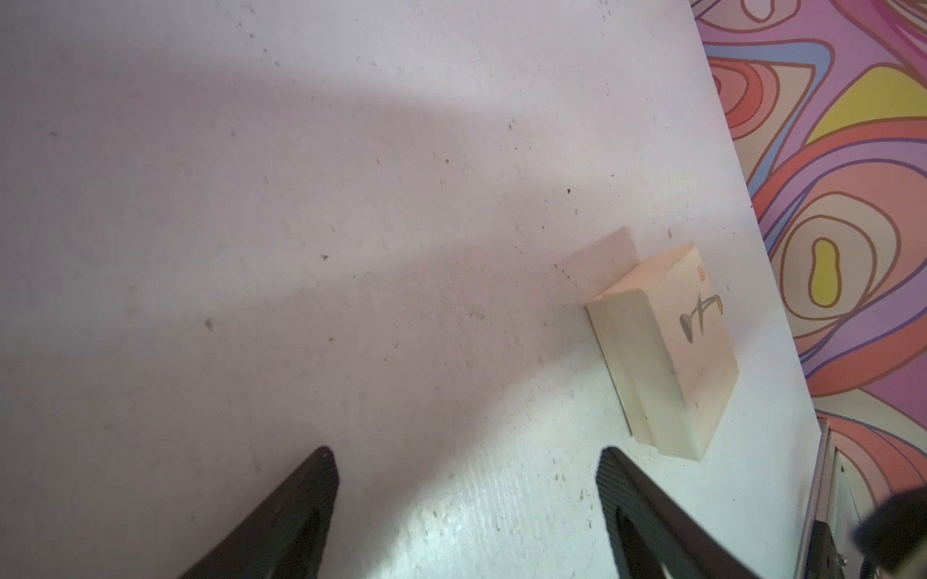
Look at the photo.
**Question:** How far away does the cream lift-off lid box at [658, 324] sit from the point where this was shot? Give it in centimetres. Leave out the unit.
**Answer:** 16.4

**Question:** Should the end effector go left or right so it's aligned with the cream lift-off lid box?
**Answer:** right

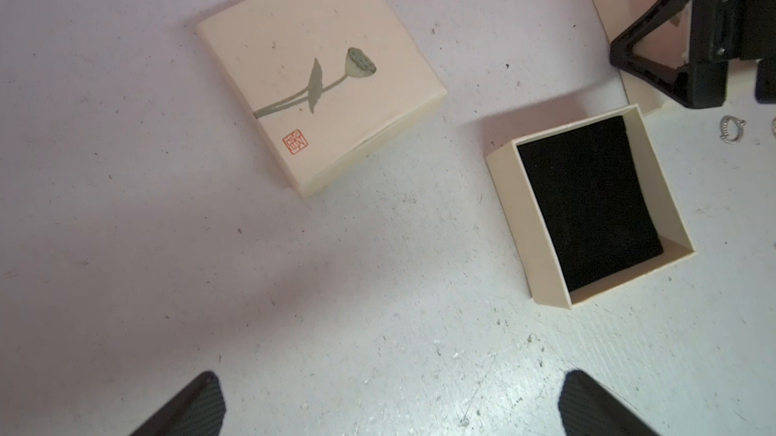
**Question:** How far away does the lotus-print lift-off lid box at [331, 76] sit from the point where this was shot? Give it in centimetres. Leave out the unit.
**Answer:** 16.7

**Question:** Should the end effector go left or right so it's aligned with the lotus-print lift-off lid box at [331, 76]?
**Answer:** left

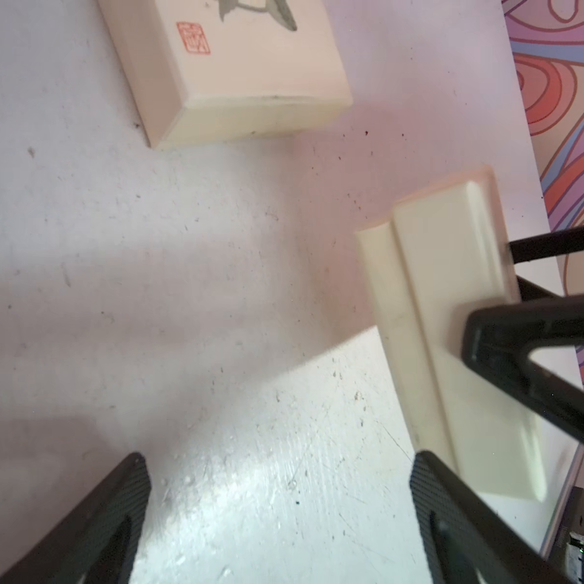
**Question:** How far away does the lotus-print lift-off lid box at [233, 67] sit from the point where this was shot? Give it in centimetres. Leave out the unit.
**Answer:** 10.6

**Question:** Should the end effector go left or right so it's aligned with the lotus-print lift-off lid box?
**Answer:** left

